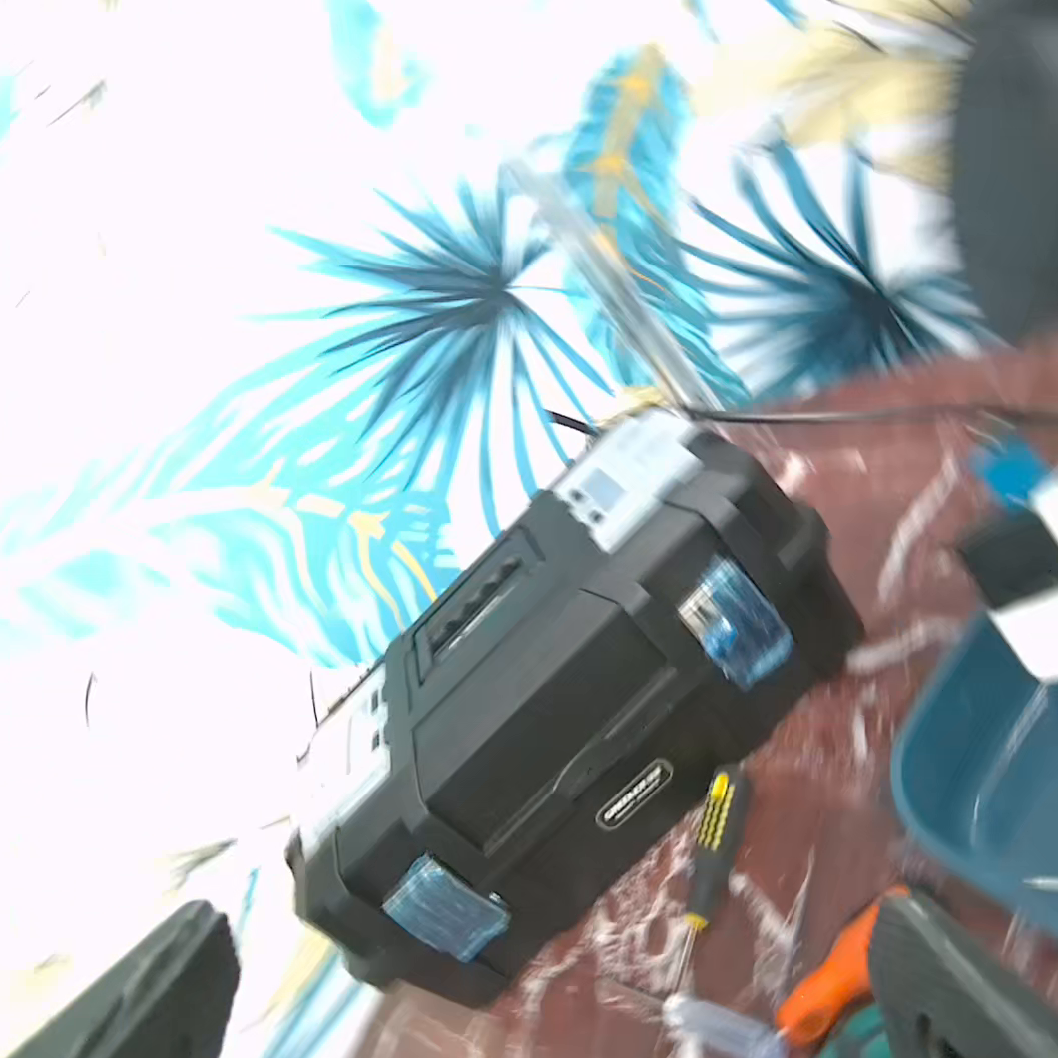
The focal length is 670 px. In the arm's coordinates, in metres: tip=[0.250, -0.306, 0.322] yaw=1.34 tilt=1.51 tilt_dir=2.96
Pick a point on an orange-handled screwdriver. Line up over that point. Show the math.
Orange-handled screwdriver: pixel (835, 985)
Spot straight below the gripper: below the picture
Error right in the picture ≈ -0.043 m
Error up in the picture ≈ 0.122 m
Picture right, in the arm's axes = (cos(yaw), sin(yaw)) = (cos(1.34), sin(1.34)) = (0.229, 0.973)
Picture up, in the arm's axes = (-sin(yaw), cos(yaw)) = (-0.973, 0.229)
Move = error right × picture right + error up × picture up = -0.043 × (0.229, 0.973) + 0.122 × (-0.973, 0.229) = (-0.129, -0.014) m
Target = tip + move = (0.250, -0.306) + (-0.129, -0.014) = (0.121, -0.320) m
Distance to move = √((-0.129)² + (-0.014)²) = 0.130 m
Already lined up (within 0.02 m)? 0.130 ≥ 0.02, so no
